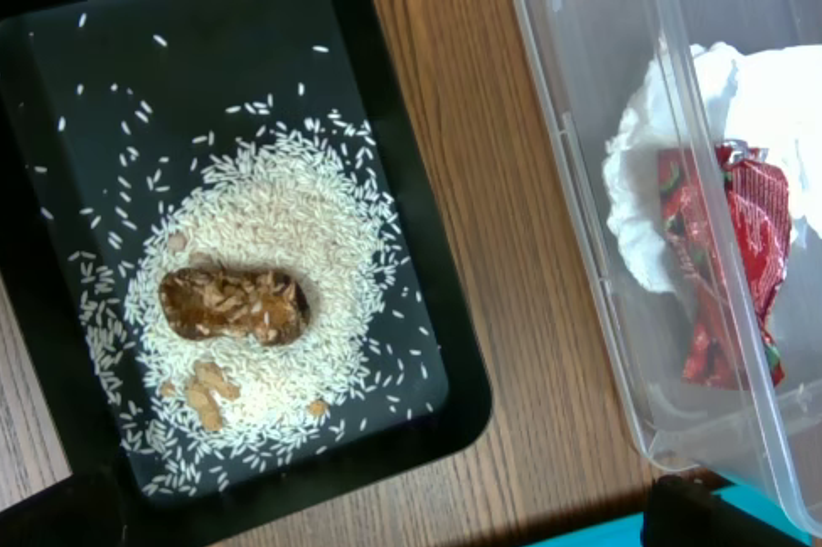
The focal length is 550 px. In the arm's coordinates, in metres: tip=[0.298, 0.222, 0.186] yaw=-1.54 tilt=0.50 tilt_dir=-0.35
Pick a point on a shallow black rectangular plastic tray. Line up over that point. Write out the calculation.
Shallow black rectangular plastic tray: pixel (169, 529)
Going straight down, the gripper lands at: (310, 372)
Gap right in the picture ≈ -0.067 m
Gap up in the picture ≈ -0.075 m
Picture right, in the arm's axes = (cos(yaw), sin(yaw)) = (cos(-1.54), sin(-1.54)) = (0.031, -1.000)
Picture up, in the arm's axes = (-sin(yaw), cos(yaw)) = (1.000, 0.031)
Move = gap right × picture right + gap up × picture up = -0.067 × (0.031, -1.000) + (-0.075) × (1.000, 0.031) = (-0.077, 0.065) m
Goal = tip + move = (0.298, 0.222) + (-0.077, 0.065) = (0.221, 0.287) m
Length of the move = √((-0.077)² + 0.065²) = 0.101 m
Lined up before the move (within 0.02 m)? 0.101 ≥ 0.02, so no
